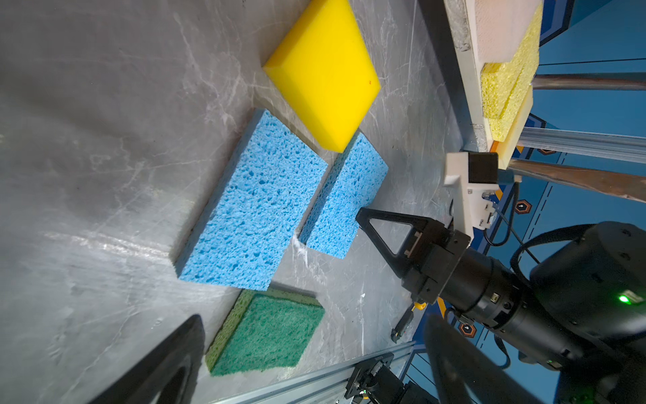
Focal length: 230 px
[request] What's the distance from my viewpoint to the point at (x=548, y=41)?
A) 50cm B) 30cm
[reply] A
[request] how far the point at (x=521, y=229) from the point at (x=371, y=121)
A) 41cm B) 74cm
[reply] B
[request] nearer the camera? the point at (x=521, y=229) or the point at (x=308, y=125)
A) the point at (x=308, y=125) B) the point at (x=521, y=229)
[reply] A
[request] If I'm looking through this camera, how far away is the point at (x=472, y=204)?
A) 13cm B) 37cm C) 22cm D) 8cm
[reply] C
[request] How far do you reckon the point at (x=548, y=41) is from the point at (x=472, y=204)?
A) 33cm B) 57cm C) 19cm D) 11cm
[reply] B
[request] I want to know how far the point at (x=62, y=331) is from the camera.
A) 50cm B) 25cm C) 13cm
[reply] C
